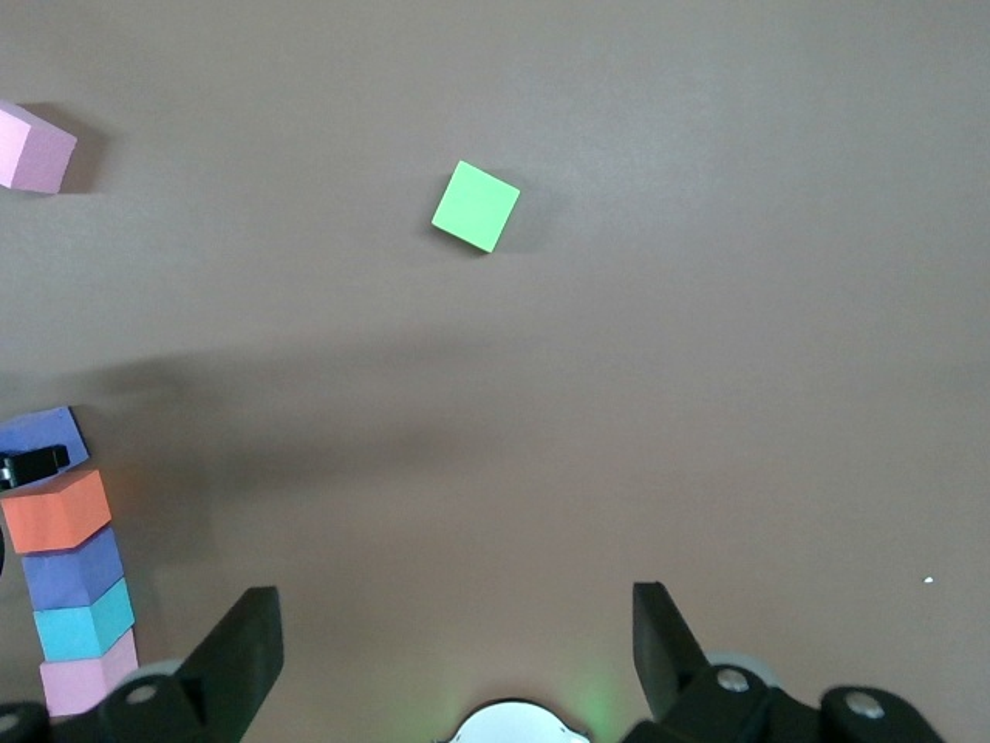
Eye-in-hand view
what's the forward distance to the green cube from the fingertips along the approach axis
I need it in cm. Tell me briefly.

39.2 centimeters or so.

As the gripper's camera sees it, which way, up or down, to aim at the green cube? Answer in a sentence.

Shift up.

